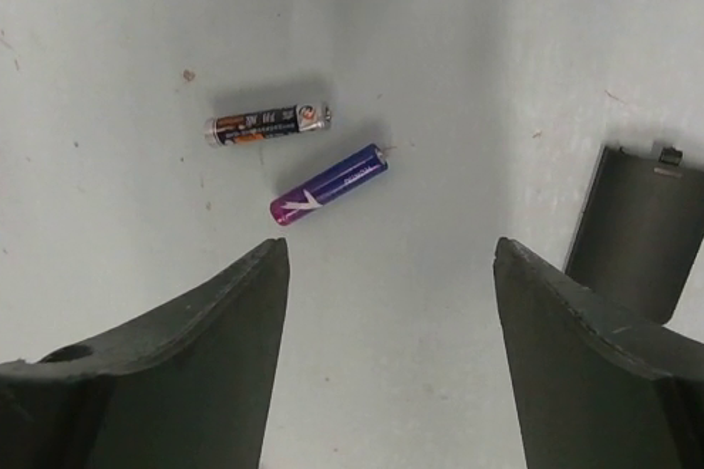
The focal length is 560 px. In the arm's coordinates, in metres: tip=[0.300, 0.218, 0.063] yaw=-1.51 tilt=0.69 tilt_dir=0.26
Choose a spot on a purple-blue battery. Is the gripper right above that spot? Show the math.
Purple-blue battery: at (361, 166)
Spot straight below the gripper: (412, 207)
Error right in the image ≈ -0.015 m
Error up in the image ≈ 0.016 m
Image right, in the arm's axes = (cos(yaw), sin(yaw)) = (cos(-1.51), sin(-1.51)) = (0.061, -0.998)
Image up, in the arm's axes = (-sin(yaw), cos(yaw)) = (0.998, 0.061)
Move = error right × image right + error up × image up = -0.015 × (0.061, -0.998) + 0.016 × (0.998, 0.061) = (0.015, 0.016) m
Target = tip + move = (0.300, 0.218) + (0.015, 0.016) = (0.315, 0.234) m
Length of the move = √(0.015² + 0.016²) = 0.022 m
Lined up (within 0.02 m)? 0.022 ≥ 0.02, so no
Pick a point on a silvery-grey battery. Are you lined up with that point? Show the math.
Silvery-grey battery: at (295, 120)
Spot straight below the gripper: (412, 207)
Error right in the image ≈ -0.037 m
Error up in the image ≈ 0.031 m
Image right, in the arm's axes = (cos(yaw), sin(yaw)) = (cos(-1.51), sin(-1.51)) = (0.061, -0.998)
Image up, in the arm's axes = (-sin(yaw), cos(yaw)) = (0.998, 0.061)
Move = error right × image right + error up × image up = -0.037 × (0.061, -0.998) + 0.031 × (0.998, 0.061) = (0.029, 0.039) m
Target = tip + move = (0.300, 0.218) + (0.029, 0.039) = (0.329, 0.257) m
Length of the move = √(0.029² + 0.039²) = 0.049 m
Lined up (within 0.02 m)? 0.049 ≥ 0.02, so no
